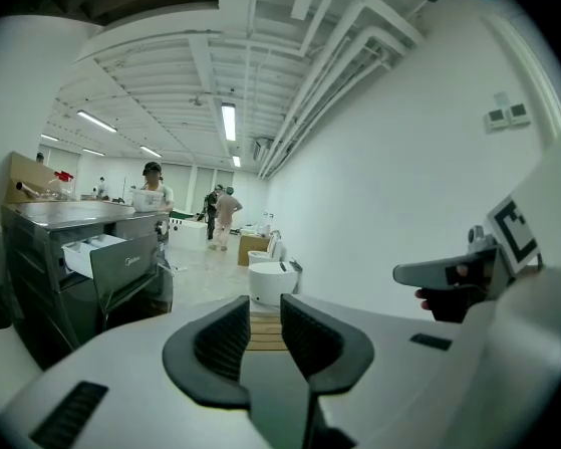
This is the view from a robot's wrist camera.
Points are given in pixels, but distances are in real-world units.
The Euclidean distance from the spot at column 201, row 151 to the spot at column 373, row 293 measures 5.4 m.
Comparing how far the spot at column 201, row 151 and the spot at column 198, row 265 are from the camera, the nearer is the spot at column 198, row 265.
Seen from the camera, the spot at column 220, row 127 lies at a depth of 2.5 m.
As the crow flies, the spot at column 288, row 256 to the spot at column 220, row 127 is 2.8 m.
